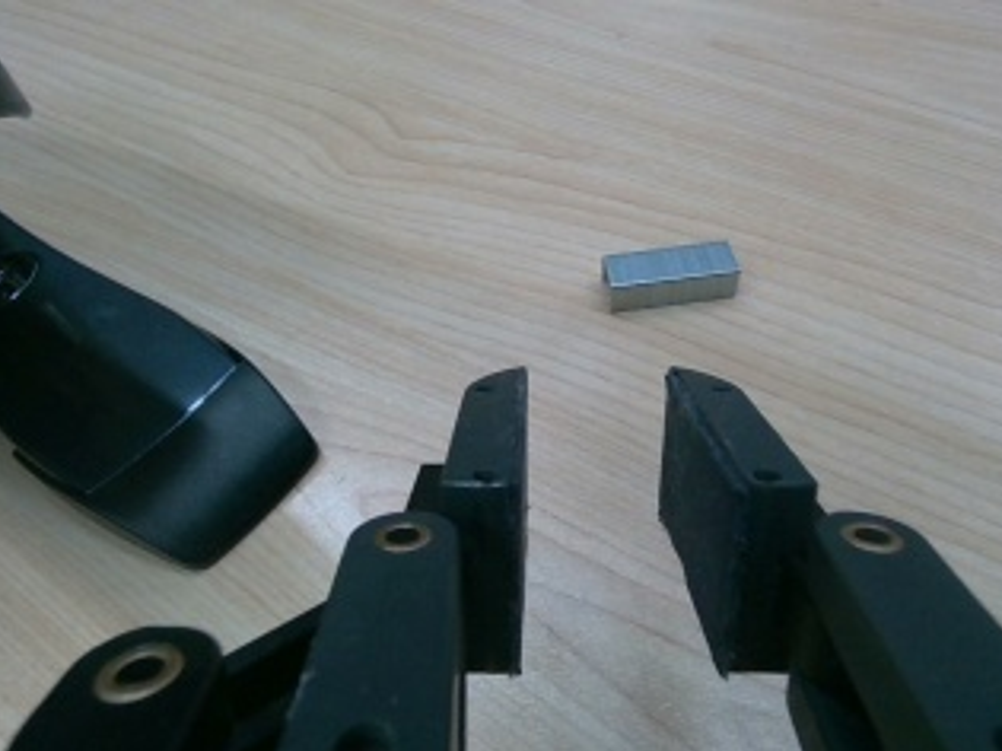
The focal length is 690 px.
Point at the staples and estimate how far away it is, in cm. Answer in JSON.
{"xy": [672, 275], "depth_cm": 18.2}
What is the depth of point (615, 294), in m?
0.183
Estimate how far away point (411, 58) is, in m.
0.278
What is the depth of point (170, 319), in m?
0.177
